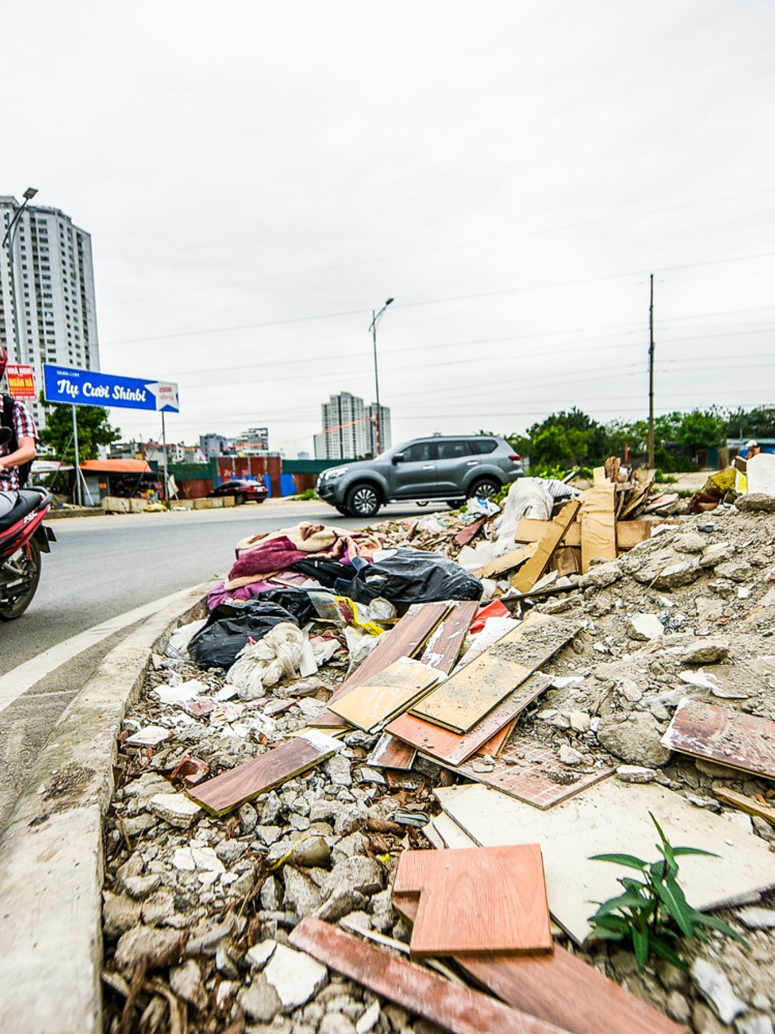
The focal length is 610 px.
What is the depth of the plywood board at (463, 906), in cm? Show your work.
Edge pixels: (395, 897), (546, 897)
Physical size ≈ 33.0 cm
Size in pixels = 546 - 395 = 151 px
Distance = focal length · physical size / size in pixels = 610 · 33.0 / 151 = 133.3 cm
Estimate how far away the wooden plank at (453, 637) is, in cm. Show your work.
Edge pixels: (468, 601), (434, 668)
Physical size ≈ 35.8 cm
Size in pixels = √((468 - 434)² + (668 - 601)²) = 75 px
Distance = focal length · physical size / size in pixels = 610 · 35.8 / 75 = 291.2 cm
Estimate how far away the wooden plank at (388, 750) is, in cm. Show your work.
Edge pixels: (373, 749), (412, 762)
Physical size ≈ 13.8 cm
Size in pixels = √((412 - 373)² + (762 - 749)²) = 41 px
Distance = focal length · physical size / size in pixels = 610 · 13.8 / 41 = 205.3 cm
